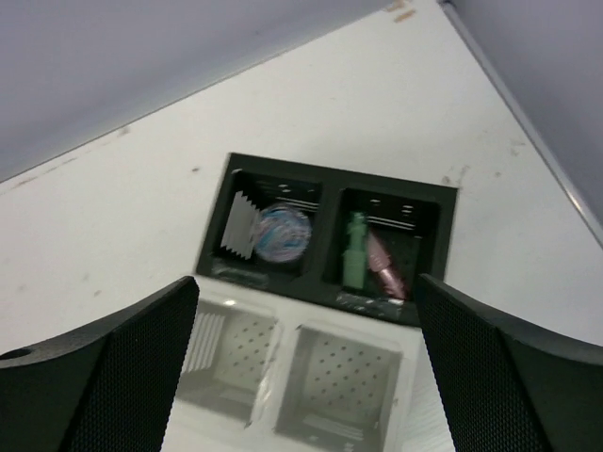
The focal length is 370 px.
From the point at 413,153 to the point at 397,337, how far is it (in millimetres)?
243

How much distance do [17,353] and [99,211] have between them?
45.6 centimetres

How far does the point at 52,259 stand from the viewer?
0.466m

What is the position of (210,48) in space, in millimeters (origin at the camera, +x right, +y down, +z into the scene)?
(-133, -247, 495)

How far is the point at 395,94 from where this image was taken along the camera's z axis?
451mm

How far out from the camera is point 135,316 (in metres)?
0.099

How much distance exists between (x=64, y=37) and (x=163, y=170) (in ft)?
0.577

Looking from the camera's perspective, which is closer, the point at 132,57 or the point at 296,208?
the point at 296,208

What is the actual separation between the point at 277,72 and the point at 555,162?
1.154 ft

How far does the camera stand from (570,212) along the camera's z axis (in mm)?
384

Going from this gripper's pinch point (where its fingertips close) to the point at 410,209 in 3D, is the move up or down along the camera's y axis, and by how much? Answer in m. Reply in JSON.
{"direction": "up", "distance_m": 0.036}

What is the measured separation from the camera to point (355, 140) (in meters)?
0.443

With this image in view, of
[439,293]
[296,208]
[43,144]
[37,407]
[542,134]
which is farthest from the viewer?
[43,144]

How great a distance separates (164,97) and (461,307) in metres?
0.517

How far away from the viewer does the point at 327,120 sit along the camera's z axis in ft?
1.497

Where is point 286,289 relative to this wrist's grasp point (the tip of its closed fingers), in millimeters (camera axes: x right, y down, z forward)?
(-15, 25, 129)

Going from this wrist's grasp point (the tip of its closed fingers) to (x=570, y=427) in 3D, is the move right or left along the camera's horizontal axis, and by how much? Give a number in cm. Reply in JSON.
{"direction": "right", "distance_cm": 4.7}

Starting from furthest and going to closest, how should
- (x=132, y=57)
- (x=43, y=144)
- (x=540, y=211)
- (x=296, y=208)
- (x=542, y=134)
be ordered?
1. (x=43, y=144)
2. (x=132, y=57)
3. (x=542, y=134)
4. (x=540, y=211)
5. (x=296, y=208)

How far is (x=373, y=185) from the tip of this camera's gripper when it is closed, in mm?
157

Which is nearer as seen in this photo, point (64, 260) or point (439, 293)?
point (439, 293)

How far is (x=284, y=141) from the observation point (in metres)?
0.458

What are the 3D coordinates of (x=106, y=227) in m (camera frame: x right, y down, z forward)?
(-0.256, -0.006, 0.466)

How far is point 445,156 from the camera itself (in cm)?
42.0

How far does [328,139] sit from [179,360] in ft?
1.192

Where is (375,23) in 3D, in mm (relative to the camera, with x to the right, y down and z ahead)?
(87, -275, 483)

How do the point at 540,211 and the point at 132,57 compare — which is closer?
the point at 540,211

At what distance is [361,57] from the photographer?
0.472m
